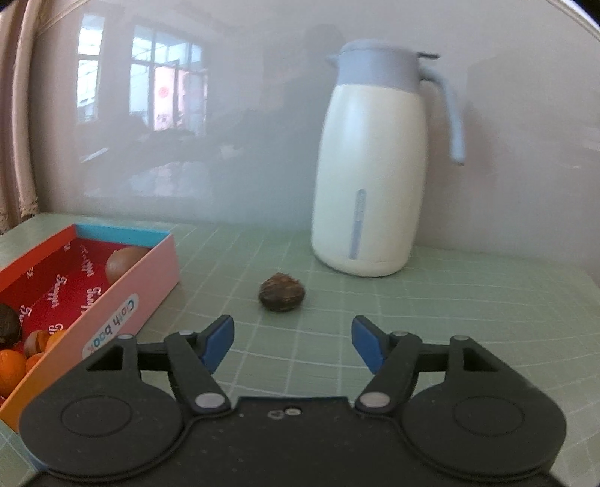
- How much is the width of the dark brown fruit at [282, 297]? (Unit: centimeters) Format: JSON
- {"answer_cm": 4.1}
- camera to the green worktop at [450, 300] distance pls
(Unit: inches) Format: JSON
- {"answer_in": 11.0}
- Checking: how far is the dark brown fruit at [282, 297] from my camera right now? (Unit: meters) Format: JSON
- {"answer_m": 0.249}
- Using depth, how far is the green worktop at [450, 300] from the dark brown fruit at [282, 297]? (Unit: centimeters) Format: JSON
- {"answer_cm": 19.1}
